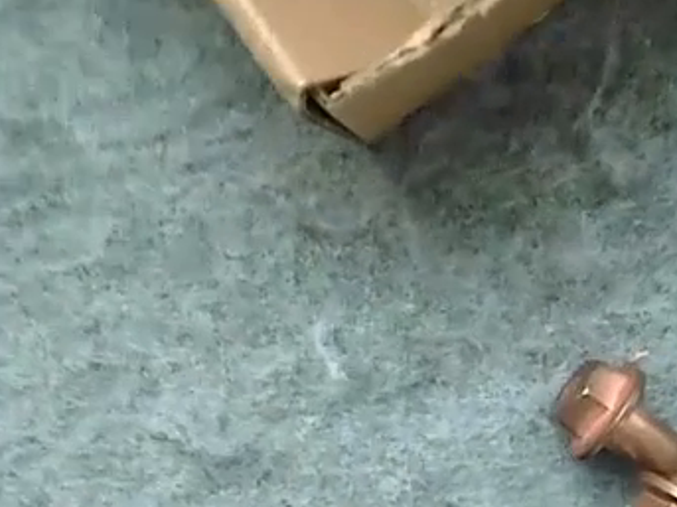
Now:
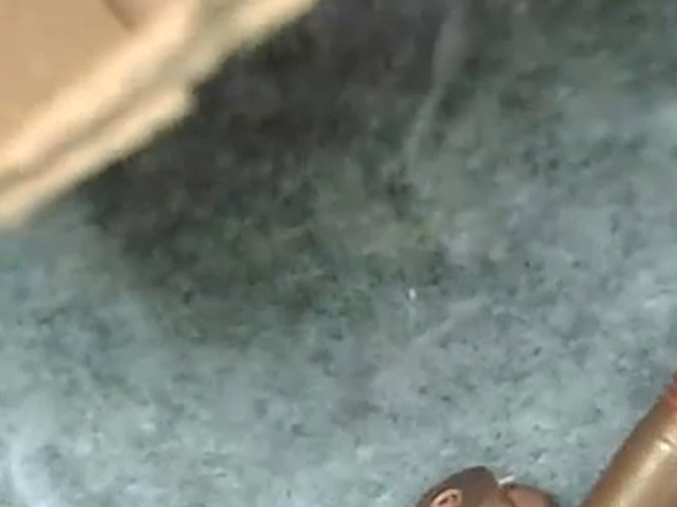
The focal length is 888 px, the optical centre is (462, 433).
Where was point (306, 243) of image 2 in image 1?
[521, 182]
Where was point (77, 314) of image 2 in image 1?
[371, 236]
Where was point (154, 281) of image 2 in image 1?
[424, 211]
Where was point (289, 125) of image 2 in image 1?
[518, 110]
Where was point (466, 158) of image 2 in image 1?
[620, 126]
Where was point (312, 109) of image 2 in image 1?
[532, 101]
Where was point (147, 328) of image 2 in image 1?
[414, 244]
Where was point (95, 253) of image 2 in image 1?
[390, 194]
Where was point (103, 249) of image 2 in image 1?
[396, 192]
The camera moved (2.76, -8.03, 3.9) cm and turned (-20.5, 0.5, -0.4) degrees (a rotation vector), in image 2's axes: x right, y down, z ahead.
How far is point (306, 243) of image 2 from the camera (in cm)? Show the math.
Match in image 1: (521, 182)
Lens distortion: small
Without the rotation = (521, 182) rotated by (20.5, -0.5, 0.4) degrees = (527, -218)
Shift in y = -218 - 243 = -461 px
Pixels from centre = -218 - 433 = -651 px
Depth = (focal length * move down - pixels from centre * move ahead) / shift = (888 * (-8.03) - (-651) * 3.9) / (-461) = (-7130.64 - (-2538.9)) / (-461) = -4591.74 / (-461) = 10.0 cm
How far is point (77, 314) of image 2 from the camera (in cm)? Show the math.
Match in image 1: (371, 236)
Lens distortion: small
Without the rotation = (371, 236) rotated by (20.5, -0.5, 0.4) degrees = (350, -145)
Shift in y = -145 - 314 = -459 px
Pixels from centre = -145 - 433 = -578 px
Depth = (focal length * move down - pixels from centre * move ahead) / shift = (888 * (-8.03) - (-578) * 3.9) / (-459) = (-7130.64 - (-2254.2)) / (-459) = -4876.44 / (-459) = 10.6 cm
